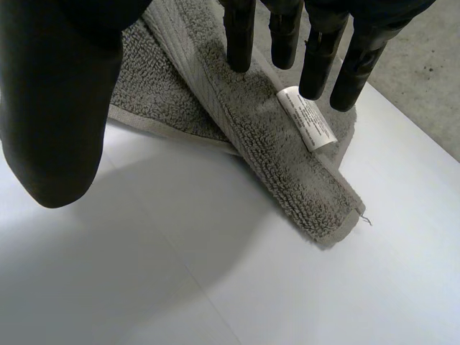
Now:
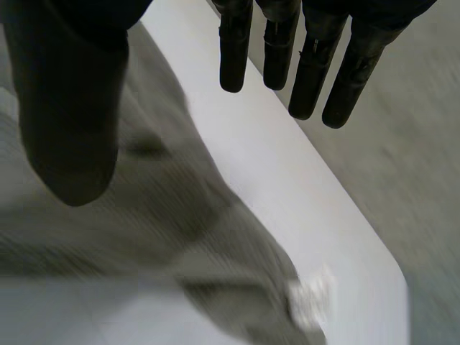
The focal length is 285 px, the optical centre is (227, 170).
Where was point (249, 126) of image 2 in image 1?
[377, 134]
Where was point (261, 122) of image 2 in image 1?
[384, 128]
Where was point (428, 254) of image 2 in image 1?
out of view
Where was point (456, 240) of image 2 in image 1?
out of view
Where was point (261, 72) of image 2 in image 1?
hidden
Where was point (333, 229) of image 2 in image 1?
out of view
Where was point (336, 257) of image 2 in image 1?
out of view
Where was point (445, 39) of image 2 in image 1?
out of view
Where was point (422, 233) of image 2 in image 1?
out of view
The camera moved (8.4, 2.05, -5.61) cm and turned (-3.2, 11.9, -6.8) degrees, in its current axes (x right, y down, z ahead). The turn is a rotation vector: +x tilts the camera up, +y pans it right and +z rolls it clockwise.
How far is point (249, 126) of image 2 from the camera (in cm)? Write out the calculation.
Same point in image 1: (377, 134)
Lens distortion: small
Without the rotation = (377, 134) rotated by (3.2, -11.9, 6.8) degrees = (313, 135)
Parallax in x = 313 - 249 = 64 px
Pixels from centre = 313 - 227 = 86 px
Depth = (focal length * move right - pixels from centre * move ahead) / parallax = (285 * 8.4 - 86 * (-5.61)) / 64 = (2394 - (-482.46)) / 64 = 2876.46 / 64 = 44.9 cm
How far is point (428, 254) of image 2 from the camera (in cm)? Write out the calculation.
Same point in image 1: out of view, so can't triangulate
Depth ≈ 56.1 cm
